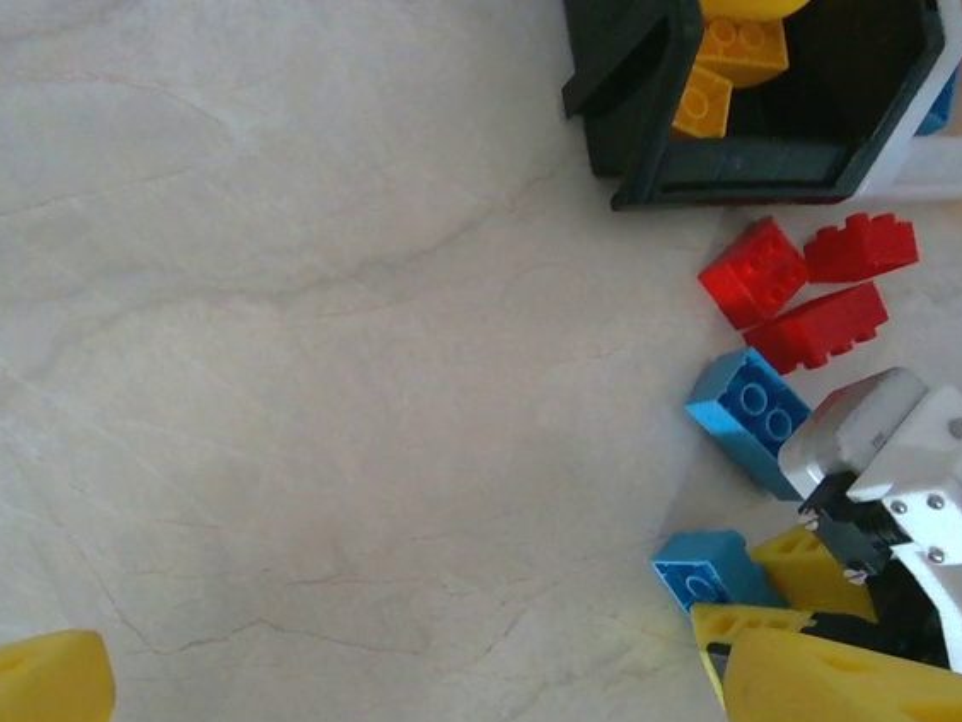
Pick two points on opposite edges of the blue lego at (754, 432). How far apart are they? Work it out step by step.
Actual span ~ 3.5 cm
Edges: (731, 454), (794, 395)
Span in the image = sqrt((794 - 731)**2 + (454 - 395)**2) = 86 px
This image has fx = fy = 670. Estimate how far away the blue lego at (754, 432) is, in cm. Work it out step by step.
Distance from the camera = focal length * actual span / span in the image = 670 * 3.5 / 86 = 27.3 cm
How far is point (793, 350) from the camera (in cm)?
28.5
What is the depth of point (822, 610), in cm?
25.3
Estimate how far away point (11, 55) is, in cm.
23.3
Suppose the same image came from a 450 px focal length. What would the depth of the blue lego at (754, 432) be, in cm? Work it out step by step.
Distance from the camera = focal length * actual span / span in the image = 450 * 3.5 / 86 = 18.3 cm
